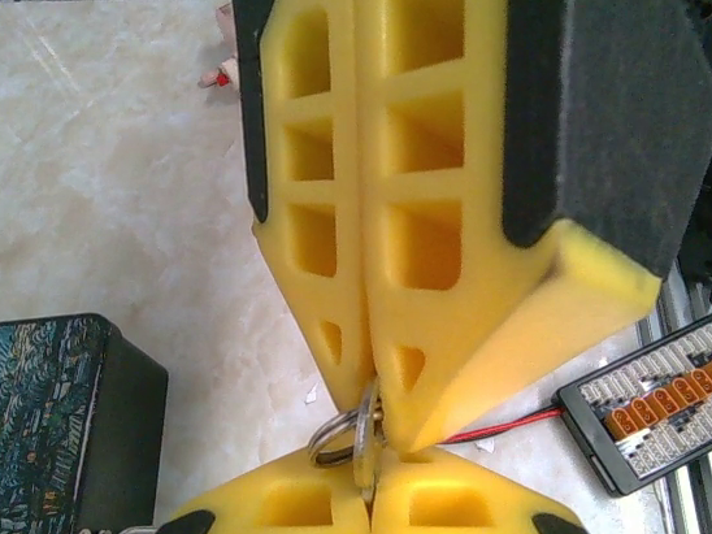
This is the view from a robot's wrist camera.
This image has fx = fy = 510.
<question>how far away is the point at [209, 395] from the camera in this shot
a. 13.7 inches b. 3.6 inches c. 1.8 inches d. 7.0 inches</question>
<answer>a.</answer>
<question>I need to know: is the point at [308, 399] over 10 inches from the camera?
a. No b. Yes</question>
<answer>b.</answer>
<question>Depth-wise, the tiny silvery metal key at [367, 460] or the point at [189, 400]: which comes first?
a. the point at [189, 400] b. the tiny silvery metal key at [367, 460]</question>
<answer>b.</answer>
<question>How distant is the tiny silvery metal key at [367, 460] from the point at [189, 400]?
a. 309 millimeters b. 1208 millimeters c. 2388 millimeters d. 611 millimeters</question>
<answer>a.</answer>
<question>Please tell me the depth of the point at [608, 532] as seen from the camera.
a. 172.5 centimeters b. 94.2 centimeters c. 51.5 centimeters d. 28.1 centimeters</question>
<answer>d.</answer>
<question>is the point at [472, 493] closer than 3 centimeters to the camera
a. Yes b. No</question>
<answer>b.</answer>
